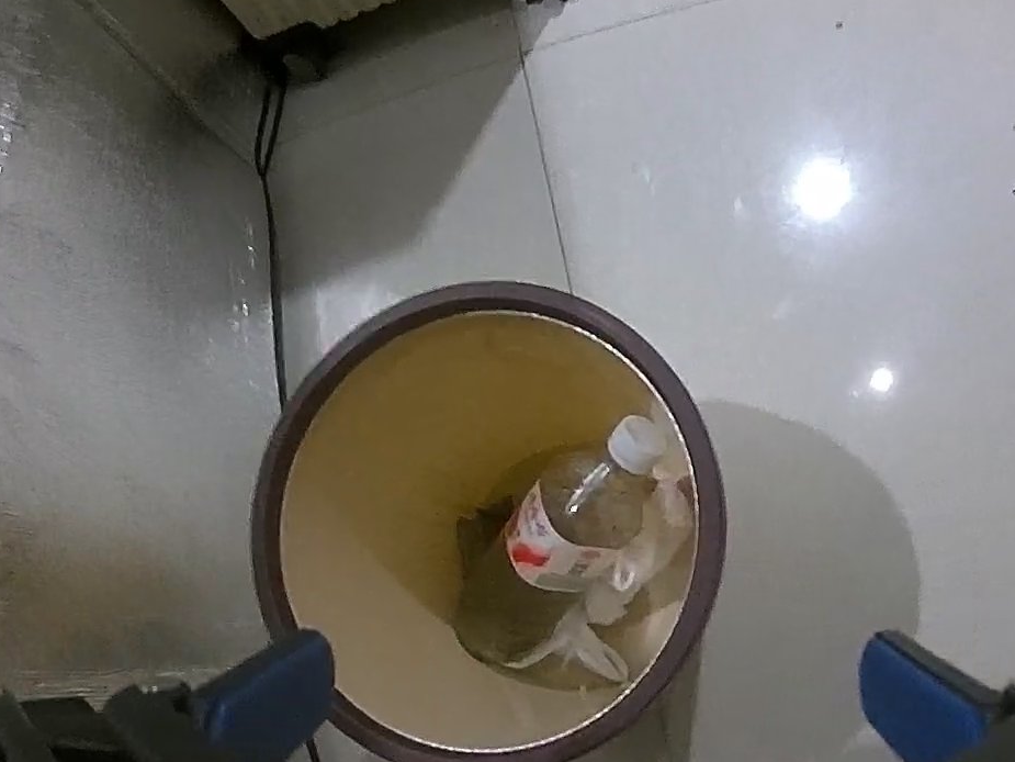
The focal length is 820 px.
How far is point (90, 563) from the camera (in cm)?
42.1
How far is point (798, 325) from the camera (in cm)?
63.8
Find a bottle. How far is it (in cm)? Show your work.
Pixel: (583, 505)
Endpoints: (520, 502), (602, 572)
Size in pixels = √((602 − 520)² + (572 − 502)²) = 108 px
True size ≈ 6.7 cm
Distance = focal length × true size ÷ size in pixels = 820 × 6.7 ÷ 108 = 50.9 cm
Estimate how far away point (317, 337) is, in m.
0.72
